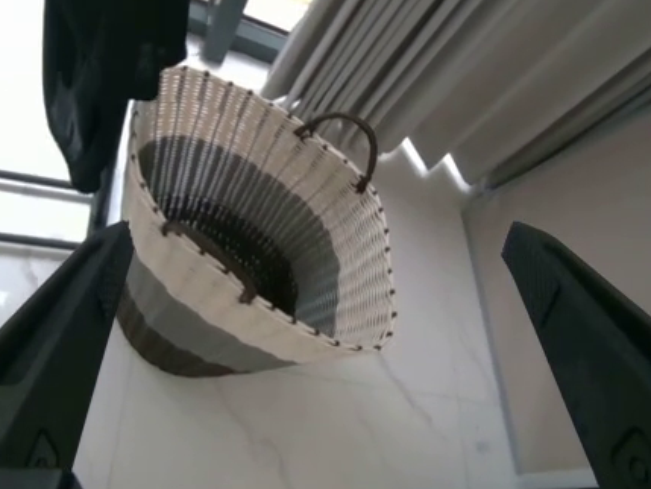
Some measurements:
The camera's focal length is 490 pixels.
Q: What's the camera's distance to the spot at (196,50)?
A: 129.5 centimetres
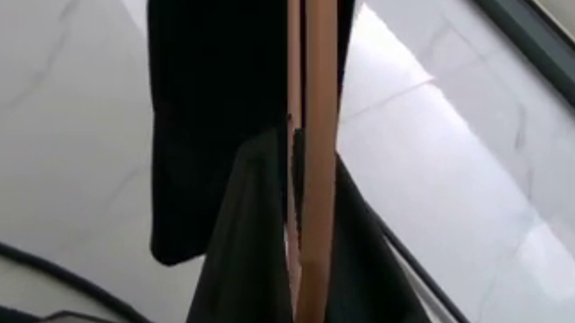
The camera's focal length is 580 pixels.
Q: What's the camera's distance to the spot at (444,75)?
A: 134.6 centimetres
